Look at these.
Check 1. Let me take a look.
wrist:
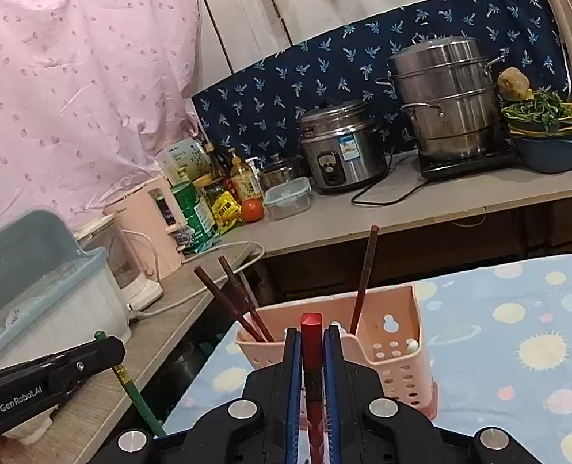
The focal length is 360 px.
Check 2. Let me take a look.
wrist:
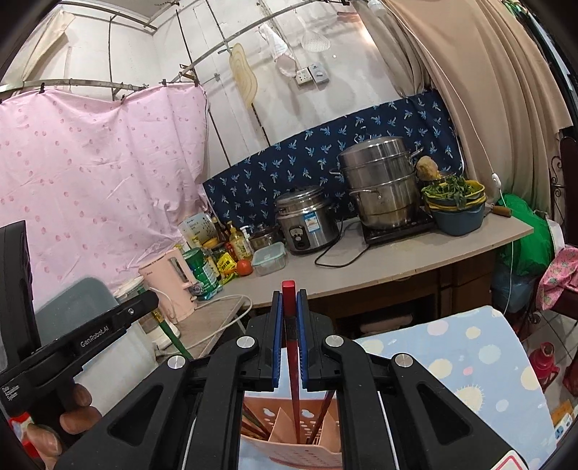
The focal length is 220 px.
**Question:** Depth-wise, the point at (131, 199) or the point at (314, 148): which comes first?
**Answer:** point at (131, 199)

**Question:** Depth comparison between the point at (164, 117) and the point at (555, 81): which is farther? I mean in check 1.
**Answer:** point at (164, 117)

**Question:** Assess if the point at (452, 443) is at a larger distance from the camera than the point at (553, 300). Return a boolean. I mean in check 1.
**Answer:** False

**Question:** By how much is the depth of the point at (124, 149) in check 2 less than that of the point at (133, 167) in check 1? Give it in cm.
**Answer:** 32.1

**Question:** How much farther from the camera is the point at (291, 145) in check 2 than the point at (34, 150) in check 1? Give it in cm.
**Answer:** 32.7

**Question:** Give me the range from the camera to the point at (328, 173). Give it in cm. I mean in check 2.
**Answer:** 109.4

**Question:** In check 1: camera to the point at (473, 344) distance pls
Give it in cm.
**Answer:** 39.3

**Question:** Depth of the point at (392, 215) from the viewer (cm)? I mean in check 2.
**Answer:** 74.6

